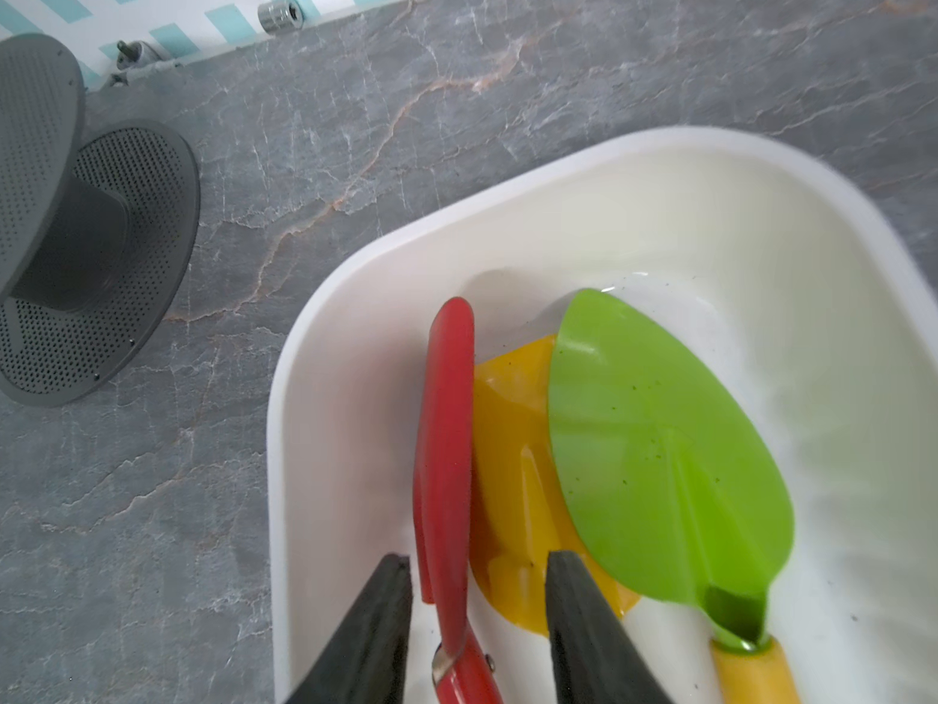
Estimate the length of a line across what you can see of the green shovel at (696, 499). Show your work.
Actual size ~ 5.7 cm
Opposite edges: (607, 571), (765, 446)
Apparent size = sqrt((765 - 607)**2 + (571 - 446)**2) = 201 px
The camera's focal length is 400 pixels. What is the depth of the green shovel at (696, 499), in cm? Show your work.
Distance = focal length * actual size / apparent size = 400 * 5.7 / 201 = 11.3 cm
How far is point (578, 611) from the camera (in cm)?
7.3
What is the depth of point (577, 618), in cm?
7.2
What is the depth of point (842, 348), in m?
0.107
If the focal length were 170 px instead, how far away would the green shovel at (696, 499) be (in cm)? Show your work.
Distance = focal length * actual size / apparent size = 170 * 5.7 / 201 = 4.8 cm
